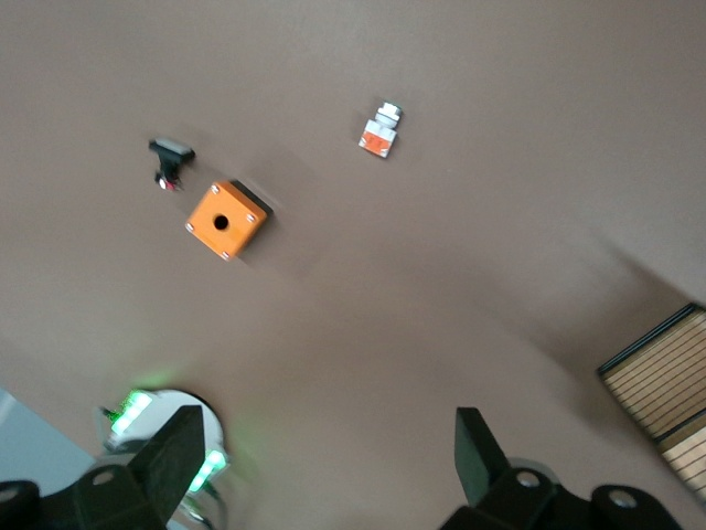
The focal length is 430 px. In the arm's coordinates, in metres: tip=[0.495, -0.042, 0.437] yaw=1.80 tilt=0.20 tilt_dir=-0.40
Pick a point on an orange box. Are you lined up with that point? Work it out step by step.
Orange box: pixel (228, 214)
Where the gripper would land: (387, 234)
Error right in the picture ≈ -0.201 m
Error up in the picture ≈ 0.037 m
Picture right, in the arm's axes = (cos(yaw), sin(yaw)) = (cos(1.80), sin(1.80)) = (-0.227, 0.974)
Picture up, in the arm's axes = (-sin(yaw), cos(yaw)) = (-0.974, -0.227)
Move = error right × picture right + error up × picture up = -0.201 × (-0.227, 0.974) + 0.037 × (-0.974, -0.227) = (0.010, -0.204) m
New position = tip + move = (0.495, -0.042) + (0.010, -0.204) = (0.505, -0.246) m
Length of the move = √(0.010² + (-0.204)²) = 0.204 m
Lined up (within 0.02 m)? 0.204 ≥ 0.02, so no
